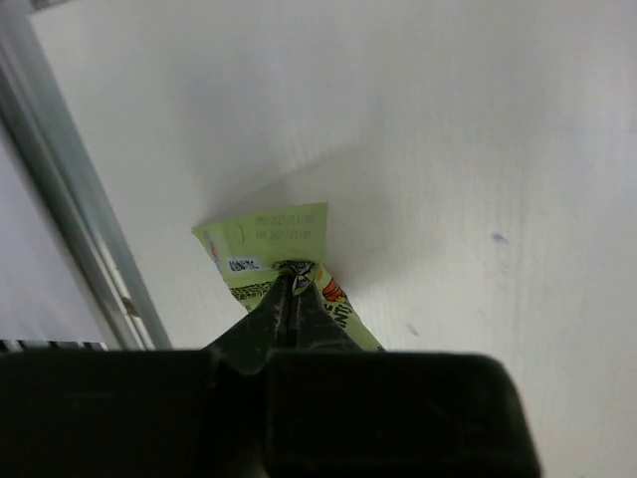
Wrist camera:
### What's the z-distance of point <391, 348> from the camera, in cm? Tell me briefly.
Relative to the camera, point <391, 348> sits at a depth of 18.1 cm.

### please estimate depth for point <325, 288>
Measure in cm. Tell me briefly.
Point <325, 288> lies at roughly 15.2 cm from the camera.

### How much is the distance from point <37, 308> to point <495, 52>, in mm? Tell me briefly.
From point <37, 308> to point <495, 52> it is 271 mm.

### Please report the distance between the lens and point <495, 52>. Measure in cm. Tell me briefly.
The distance from the camera to point <495, 52> is 12.0 cm.

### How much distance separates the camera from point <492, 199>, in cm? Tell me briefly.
Point <492, 199> has a depth from the camera of 14.0 cm.

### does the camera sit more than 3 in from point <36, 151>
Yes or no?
yes

